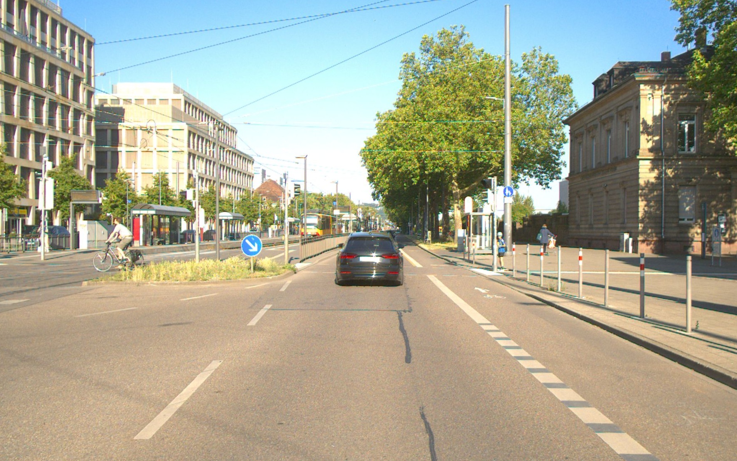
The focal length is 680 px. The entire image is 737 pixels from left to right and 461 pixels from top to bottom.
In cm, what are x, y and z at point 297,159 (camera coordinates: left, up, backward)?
(335, 322, -3208)

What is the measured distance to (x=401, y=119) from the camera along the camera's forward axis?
180 feet

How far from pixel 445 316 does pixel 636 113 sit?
3161 cm

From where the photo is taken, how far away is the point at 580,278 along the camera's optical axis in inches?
855

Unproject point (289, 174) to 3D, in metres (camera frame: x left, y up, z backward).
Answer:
(3.05, 2.08, -26.16)

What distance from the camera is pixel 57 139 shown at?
75.2 m

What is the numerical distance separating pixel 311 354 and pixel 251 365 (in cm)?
92

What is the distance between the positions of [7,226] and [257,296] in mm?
58927

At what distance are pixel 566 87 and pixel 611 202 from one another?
15551 mm

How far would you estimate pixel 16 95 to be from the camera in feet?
221

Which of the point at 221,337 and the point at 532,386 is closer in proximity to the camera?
the point at 532,386

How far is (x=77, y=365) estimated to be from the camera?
25.5 feet

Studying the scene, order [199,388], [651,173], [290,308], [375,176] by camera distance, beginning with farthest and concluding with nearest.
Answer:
1. [375,176]
2. [651,173]
3. [290,308]
4. [199,388]

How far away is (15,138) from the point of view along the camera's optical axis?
67.3m

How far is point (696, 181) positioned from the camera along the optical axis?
38.4 metres

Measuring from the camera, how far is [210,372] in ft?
24.2

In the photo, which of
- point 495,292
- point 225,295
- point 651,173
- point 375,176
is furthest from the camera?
point 375,176

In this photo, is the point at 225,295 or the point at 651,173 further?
the point at 651,173

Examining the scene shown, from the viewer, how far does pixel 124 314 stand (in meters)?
12.1

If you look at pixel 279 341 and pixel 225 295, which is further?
pixel 225 295

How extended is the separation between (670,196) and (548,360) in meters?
34.0

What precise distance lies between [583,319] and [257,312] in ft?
19.9

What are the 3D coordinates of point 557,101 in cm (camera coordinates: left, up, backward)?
(-1612, 1051, -5736)
